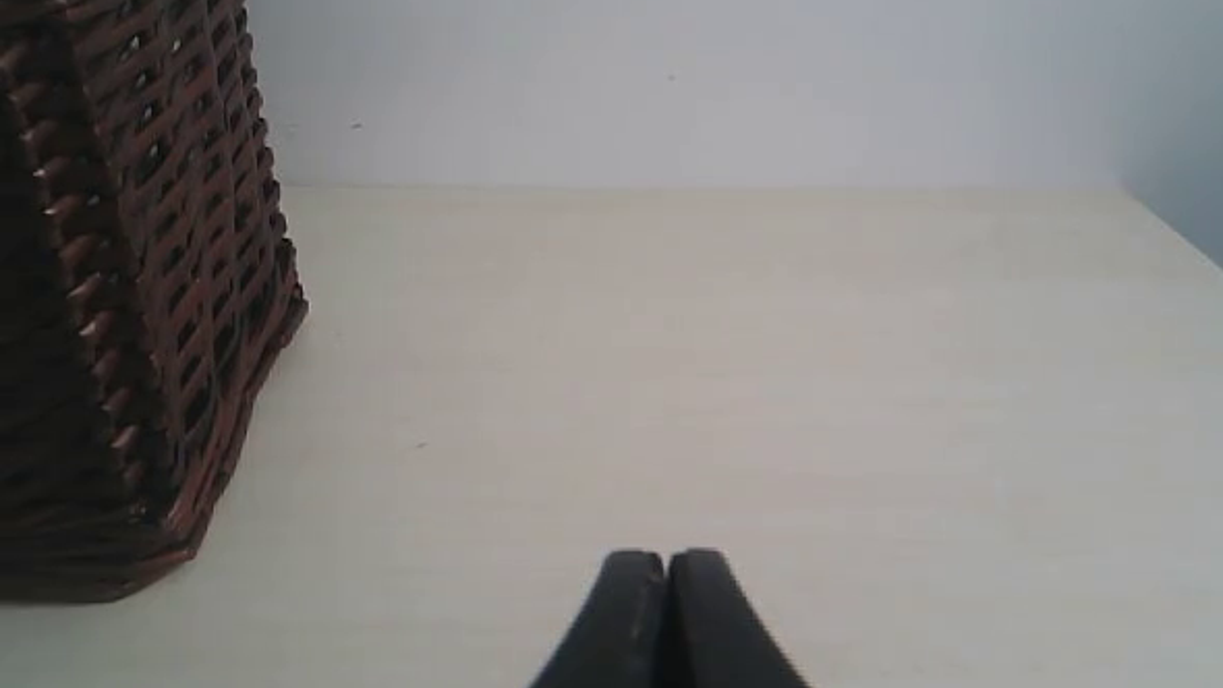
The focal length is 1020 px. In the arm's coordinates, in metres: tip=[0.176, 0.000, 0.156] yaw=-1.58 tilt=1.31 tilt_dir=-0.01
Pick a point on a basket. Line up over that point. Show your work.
Basket: at (127, 237)
Spot straight below the gripper: below the image
Offset right in the image: about -0.164 m
Offset up in the image: about 0.206 m
Image right, in the arm's axes = (cos(yaw), sin(yaw)) = (cos(-1.58), sin(-1.58)) = (-0.009, -1.000)
Image up, in the arm's axes = (-sin(yaw), cos(yaw)) = (1.000, -0.009)
Move = offset right * image right + offset up * image up = -0.164 * (-0.009, -1.000) + 0.206 * (1.000, -0.009) = (0.207, 0.162) m
Goal = tip + move = (0.176, 0.000) + (0.207, 0.162) = (0.383, 0.162) m
Length of the move = sqrt(0.207^2 + 0.162^2) = 0.263 m
Lined up already (within 0.02 m)? 0.263 >= 0.02, so no
